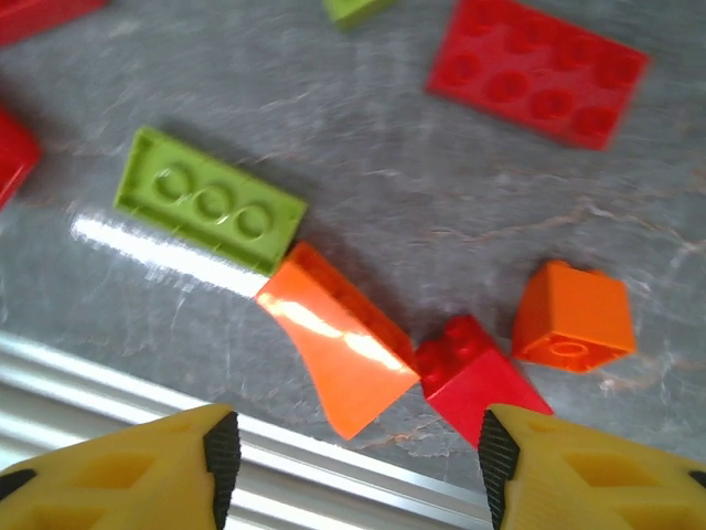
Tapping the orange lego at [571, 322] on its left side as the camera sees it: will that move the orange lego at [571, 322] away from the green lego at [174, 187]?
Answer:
yes
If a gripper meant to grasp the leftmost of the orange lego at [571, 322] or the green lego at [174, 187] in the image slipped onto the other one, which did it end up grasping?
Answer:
the orange lego
